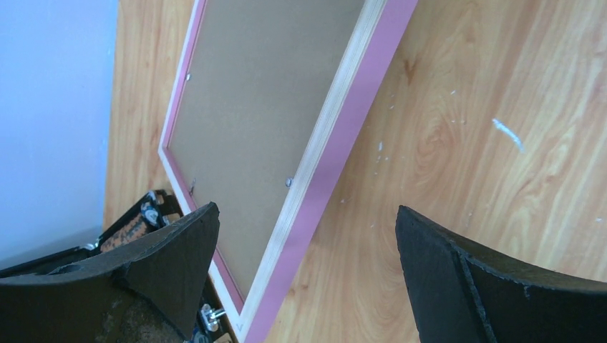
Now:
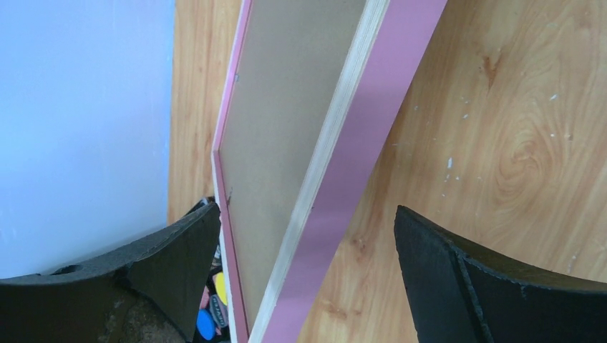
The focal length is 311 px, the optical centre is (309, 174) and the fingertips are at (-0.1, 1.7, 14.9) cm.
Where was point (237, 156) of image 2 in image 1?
[199, 149]
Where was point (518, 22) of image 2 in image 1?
[427, 35]
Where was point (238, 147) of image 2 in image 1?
[199, 140]
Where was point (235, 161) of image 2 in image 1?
[196, 153]
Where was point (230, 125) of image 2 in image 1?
[182, 117]
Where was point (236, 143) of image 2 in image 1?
[196, 136]
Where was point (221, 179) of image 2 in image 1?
[178, 172]
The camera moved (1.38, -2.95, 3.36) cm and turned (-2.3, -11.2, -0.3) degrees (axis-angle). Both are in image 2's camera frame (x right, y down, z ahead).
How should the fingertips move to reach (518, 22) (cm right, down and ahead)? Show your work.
Match in image 1: (427, 35)
Lens distortion: small
Corrected for the turn = (427, 35) rotated by (2.3, 11.2, 0.3) degrees = (507, 5)
Shift in y = 5 - 22 = -17 px
Pixels from centre = 5 - 174 = -169 px
Depth = (focal length * move down - pixels from centre * move ahead) / shift = (311 * (-2.95) - (-169) * 3.36) / (-17) = (-917.45 - (-567.84)) / (-17) = -349.61 / (-17) = 20.6 cm
Right of the camera ≈ 14.2 cm
Down from the camera ≈ -10.2 cm
From the fingertips = (right, down, depth) - fingertips = (14.2, -10.2, 20.6) - (-0.1, 1.7, 14.9) = (14.3, -11.9, 5.7) cm
Would closing now pinch that exact spot? no
